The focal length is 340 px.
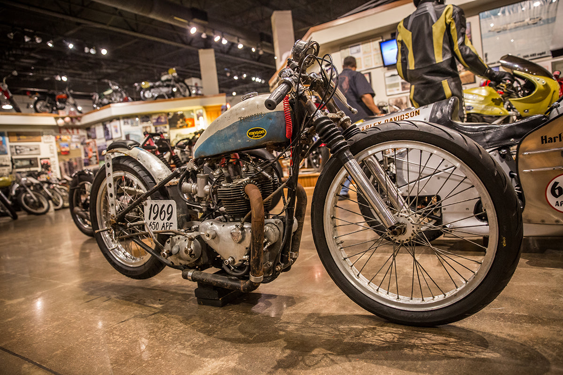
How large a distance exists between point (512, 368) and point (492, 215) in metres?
0.50

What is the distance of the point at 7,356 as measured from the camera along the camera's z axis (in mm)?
1540

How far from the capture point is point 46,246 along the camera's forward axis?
417cm

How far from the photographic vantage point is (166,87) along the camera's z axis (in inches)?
497

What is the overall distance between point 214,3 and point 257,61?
5240mm

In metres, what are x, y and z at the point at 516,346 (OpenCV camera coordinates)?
(0.84, 0.57, 1.22)

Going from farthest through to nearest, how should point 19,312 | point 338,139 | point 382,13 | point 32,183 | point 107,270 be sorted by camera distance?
point 32,183 > point 382,13 > point 107,270 > point 19,312 > point 338,139

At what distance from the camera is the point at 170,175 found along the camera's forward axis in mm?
2031

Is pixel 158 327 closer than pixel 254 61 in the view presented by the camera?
Yes

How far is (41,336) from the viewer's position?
172cm

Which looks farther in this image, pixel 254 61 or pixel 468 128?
pixel 254 61

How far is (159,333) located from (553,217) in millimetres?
2236

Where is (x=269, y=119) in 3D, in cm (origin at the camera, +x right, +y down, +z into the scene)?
(-6, -31, 154)

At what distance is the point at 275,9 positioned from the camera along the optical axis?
12.1 meters

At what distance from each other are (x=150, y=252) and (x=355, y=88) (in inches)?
136

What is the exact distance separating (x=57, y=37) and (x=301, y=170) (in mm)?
10377

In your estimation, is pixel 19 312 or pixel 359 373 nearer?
pixel 359 373

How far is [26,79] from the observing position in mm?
15586

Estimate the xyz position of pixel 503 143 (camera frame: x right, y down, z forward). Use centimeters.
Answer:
(142, -28, 218)

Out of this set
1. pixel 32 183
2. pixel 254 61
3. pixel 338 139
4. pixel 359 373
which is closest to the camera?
pixel 359 373

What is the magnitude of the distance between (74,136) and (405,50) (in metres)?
13.0

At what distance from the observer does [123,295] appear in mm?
2242

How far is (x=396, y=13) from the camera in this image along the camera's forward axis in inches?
228
